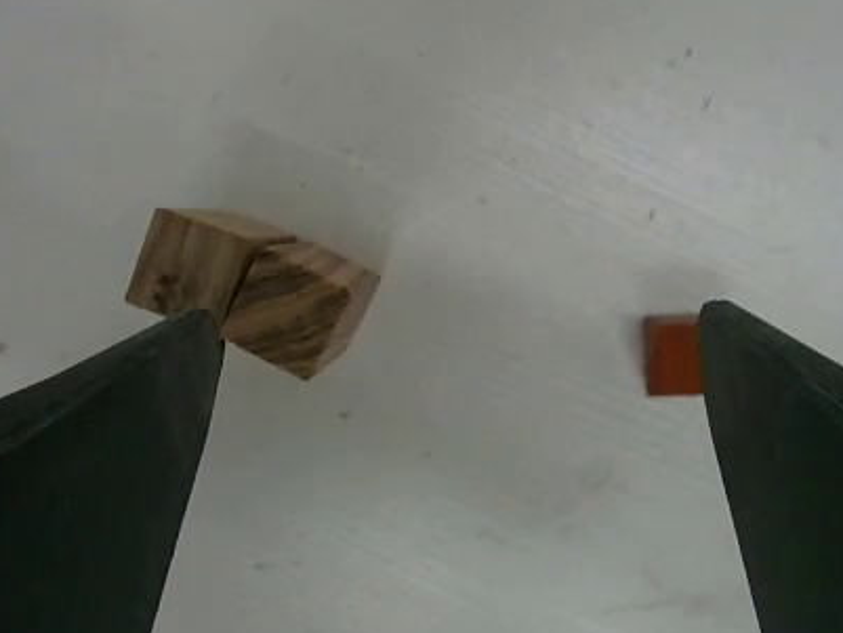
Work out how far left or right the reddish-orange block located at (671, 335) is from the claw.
6.7 centimeters to the right, approximately.
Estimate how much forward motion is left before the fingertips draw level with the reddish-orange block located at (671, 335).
It's 6.4 centimeters.
